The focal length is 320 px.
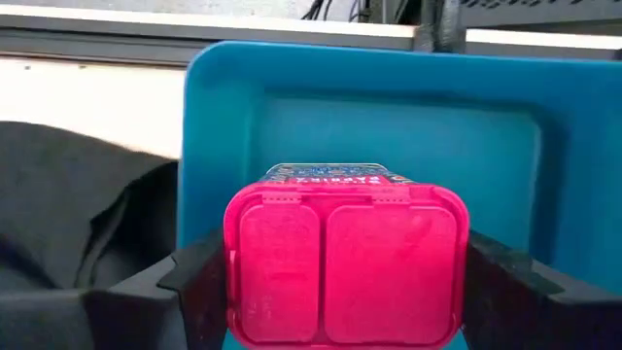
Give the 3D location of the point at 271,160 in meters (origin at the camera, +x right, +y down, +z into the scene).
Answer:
(-0.024, -0.009, 0.180)

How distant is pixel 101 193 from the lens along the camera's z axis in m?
0.153

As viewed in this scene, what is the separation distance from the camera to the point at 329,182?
0.277ft

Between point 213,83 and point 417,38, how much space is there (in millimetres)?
114

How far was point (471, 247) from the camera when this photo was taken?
84mm

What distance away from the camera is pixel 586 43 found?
0.168m

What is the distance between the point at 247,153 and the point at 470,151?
126mm

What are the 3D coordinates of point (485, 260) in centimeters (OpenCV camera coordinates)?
(4.3, 2.1, 7.8)

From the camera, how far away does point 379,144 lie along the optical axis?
0.581 ft

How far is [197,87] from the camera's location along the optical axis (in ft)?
0.409

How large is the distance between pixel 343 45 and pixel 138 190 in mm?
133

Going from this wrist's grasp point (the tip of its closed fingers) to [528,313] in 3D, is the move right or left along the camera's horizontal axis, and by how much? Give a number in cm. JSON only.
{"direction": "right", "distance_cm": 3.5}

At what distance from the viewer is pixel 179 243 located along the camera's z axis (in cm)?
12.5

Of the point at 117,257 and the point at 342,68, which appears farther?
the point at 117,257

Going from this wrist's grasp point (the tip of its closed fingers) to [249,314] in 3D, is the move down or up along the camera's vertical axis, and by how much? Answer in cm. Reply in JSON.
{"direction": "down", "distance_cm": 1.7}

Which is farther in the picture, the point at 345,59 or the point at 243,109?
the point at 243,109

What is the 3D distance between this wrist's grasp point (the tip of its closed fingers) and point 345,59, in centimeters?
6.5

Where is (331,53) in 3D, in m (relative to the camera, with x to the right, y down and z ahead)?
(0.007, -0.046, 0.118)

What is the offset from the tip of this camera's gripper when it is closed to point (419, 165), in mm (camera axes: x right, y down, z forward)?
(49, -25, 69)

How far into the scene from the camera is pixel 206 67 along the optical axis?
0.124m

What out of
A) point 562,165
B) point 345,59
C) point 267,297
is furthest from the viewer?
point 562,165

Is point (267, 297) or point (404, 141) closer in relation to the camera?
point (267, 297)

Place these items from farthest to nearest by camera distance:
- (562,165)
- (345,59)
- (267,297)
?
(562,165) → (345,59) → (267,297)

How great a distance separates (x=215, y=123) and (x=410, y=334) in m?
0.115

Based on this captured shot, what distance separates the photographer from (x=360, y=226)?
0.257 feet

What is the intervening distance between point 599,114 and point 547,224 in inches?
2.44

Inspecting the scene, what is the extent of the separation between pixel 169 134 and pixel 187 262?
0.446ft
